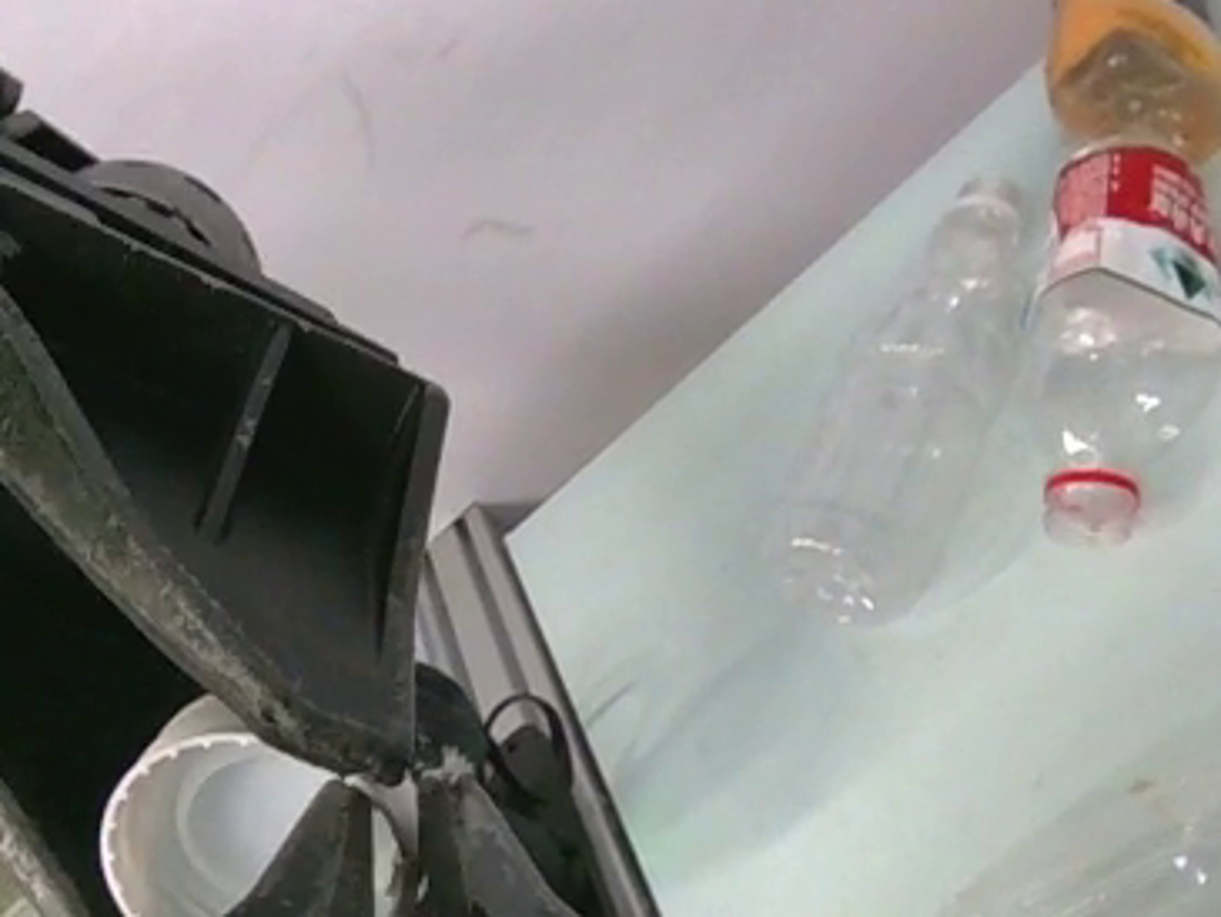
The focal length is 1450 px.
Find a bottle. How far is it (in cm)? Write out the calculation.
Pixel: (878, 493)
Edge pixels: (844, 371), (988, 425)
Span in the image = √((988 − 844)² + (425 − 371)²) = 154 px
Physical span ≈ 6.0 cm
Distance = focal length × physical span / span in the image = 1450 × 6.0 / 154 = 56.5 cm
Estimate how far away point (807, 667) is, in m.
0.58
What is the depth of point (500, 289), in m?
0.78
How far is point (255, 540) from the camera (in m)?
0.16
